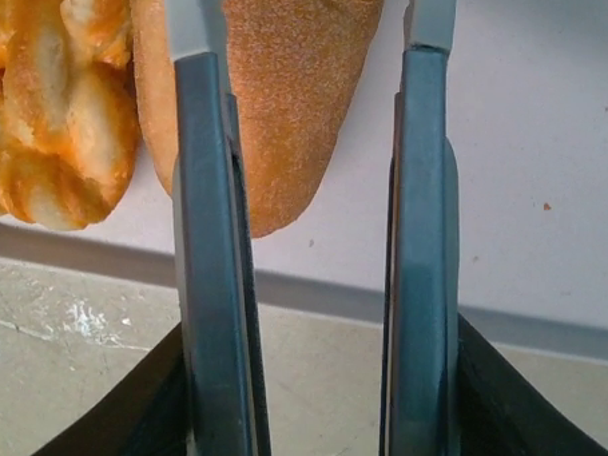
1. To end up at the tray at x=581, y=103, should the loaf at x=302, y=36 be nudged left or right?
Right
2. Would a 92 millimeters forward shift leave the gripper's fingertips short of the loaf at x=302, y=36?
No
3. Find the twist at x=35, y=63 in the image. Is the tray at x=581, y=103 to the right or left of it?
Right
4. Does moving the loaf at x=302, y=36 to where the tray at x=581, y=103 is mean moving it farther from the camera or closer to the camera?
Farther
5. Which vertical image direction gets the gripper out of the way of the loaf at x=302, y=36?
Down
